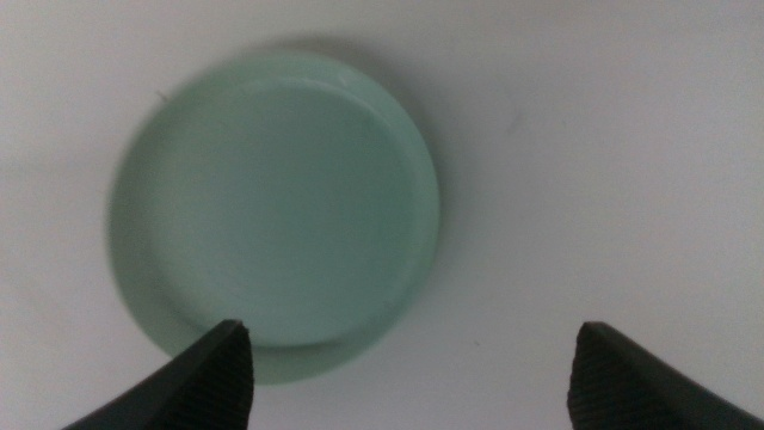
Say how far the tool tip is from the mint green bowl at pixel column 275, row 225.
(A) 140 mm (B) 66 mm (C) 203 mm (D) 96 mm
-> (C)
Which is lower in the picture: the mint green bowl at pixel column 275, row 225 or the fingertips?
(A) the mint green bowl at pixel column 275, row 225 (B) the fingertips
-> (B)
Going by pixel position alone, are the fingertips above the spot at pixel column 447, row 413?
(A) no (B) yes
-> (B)
